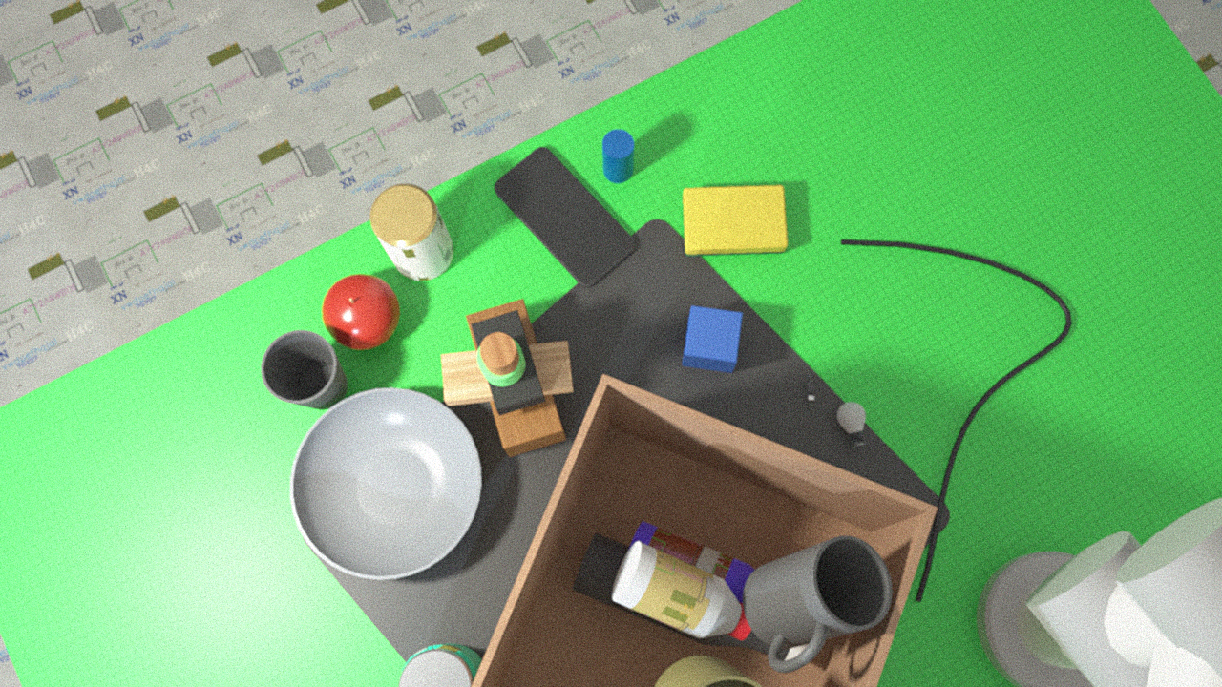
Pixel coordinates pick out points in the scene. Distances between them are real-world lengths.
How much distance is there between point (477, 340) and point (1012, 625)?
585 millimetres

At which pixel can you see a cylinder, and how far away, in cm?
(499, 354), 101.2 cm

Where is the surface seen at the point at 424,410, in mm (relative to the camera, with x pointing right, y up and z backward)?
(-191, -69, -1161)

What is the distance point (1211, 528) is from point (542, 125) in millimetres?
1481

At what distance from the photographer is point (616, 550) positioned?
1.098 metres

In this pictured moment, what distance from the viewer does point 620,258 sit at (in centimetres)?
121.9

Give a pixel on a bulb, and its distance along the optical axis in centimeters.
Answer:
(853, 421), 115.6 centimeters

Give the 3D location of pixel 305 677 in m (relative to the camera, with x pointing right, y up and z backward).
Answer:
(-0.303, -0.332, -1.128)

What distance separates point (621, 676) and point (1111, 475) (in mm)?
543

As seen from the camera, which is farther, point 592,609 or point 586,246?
point 586,246

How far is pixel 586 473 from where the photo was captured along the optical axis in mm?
1128

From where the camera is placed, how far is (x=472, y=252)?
1232mm

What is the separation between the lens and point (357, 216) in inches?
80.09

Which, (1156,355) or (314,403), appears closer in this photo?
(314,403)

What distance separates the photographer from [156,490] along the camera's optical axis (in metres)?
1.173

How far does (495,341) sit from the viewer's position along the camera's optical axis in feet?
3.331

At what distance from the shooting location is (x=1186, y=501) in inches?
45.78

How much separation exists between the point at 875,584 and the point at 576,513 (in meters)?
0.336

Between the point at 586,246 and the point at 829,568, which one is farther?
the point at 586,246
